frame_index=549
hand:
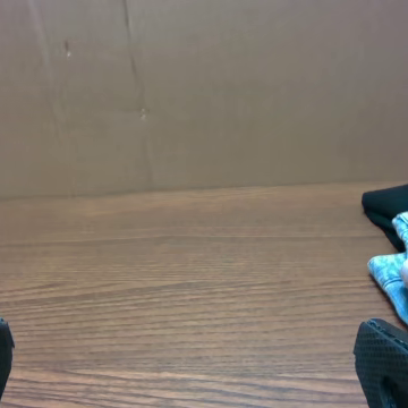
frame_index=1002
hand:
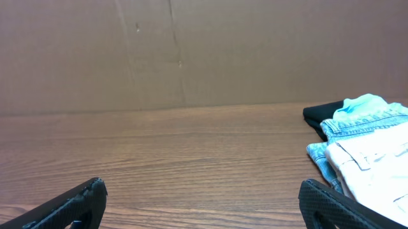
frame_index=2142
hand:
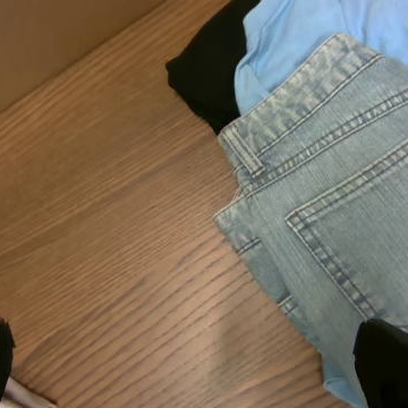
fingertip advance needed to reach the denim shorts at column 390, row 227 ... 15.3 cm
